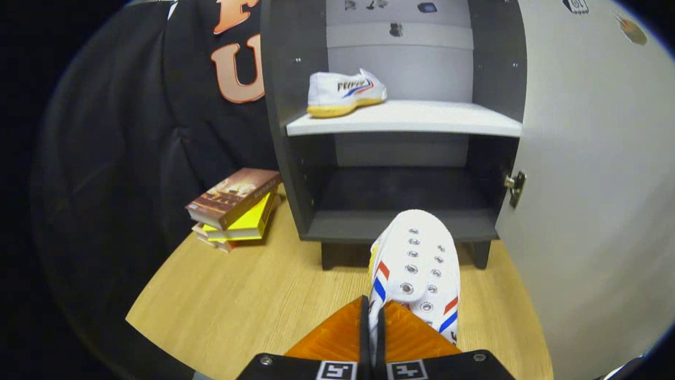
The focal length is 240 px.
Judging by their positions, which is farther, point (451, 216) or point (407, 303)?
point (451, 216)

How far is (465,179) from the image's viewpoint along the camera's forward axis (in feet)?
1.564

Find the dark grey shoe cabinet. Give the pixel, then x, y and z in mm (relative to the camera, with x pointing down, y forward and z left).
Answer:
(401, 192), at (4, 461, -127)

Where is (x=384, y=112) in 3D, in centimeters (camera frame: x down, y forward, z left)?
(-13.5, 33.6, -6.7)

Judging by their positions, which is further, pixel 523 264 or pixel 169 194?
pixel 169 194

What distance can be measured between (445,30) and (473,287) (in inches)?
24.76

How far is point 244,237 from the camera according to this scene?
50.9cm

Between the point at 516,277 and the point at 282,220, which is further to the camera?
the point at 282,220

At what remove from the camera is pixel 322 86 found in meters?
0.302

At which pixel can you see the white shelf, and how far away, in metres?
(411,119), 0.281 metres

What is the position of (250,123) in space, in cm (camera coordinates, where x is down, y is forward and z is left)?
(-27.0, 78.7, 32.0)

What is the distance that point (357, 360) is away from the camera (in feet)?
0.233

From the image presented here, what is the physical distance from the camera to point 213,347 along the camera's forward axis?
0.287m

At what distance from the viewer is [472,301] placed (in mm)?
314

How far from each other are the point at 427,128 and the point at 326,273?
34.4 centimetres

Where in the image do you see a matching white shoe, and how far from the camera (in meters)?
[344,91], 0.315 meters

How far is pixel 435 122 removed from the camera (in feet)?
0.871

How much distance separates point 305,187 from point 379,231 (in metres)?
0.147

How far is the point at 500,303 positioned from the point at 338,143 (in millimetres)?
529

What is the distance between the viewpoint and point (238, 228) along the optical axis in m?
0.503
